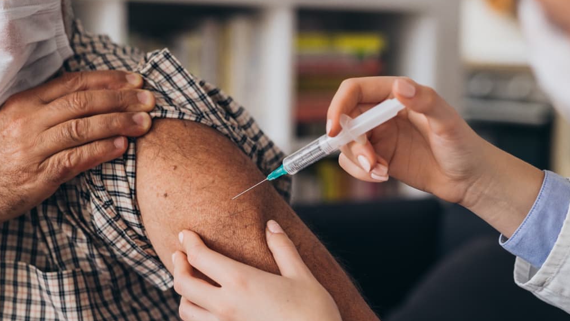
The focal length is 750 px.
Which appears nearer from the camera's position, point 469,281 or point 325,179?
point 469,281

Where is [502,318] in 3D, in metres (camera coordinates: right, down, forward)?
(0.53, 0.38, 1.78)

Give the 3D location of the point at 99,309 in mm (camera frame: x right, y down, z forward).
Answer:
(-293, 234, 1174)

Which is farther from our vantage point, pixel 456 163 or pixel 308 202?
pixel 308 202

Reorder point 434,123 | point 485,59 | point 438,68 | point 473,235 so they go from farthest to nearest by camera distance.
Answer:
point 485,59 > point 438,68 > point 473,235 > point 434,123

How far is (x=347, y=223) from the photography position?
222 cm

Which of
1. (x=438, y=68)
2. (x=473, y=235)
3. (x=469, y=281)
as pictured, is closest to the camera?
(x=469, y=281)

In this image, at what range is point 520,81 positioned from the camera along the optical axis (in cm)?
495

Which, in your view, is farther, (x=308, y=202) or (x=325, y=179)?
(x=325, y=179)

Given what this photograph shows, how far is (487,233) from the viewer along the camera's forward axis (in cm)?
219

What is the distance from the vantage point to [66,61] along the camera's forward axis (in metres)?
1.21

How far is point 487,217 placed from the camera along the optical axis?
42.9 inches

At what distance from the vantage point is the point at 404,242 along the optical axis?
231 cm

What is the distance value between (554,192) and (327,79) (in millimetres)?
1912

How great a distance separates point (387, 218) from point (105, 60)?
1263 millimetres

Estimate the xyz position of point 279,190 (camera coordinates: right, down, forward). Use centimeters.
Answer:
(-1, 5, 123)

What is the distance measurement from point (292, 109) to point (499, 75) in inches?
112

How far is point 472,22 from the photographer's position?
18.5 feet

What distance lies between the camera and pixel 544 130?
4.66 meters

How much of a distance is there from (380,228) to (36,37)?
1.39 meters

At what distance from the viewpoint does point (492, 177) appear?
1058mm

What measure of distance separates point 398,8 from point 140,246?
7.12ft

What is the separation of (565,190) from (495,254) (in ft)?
2.92
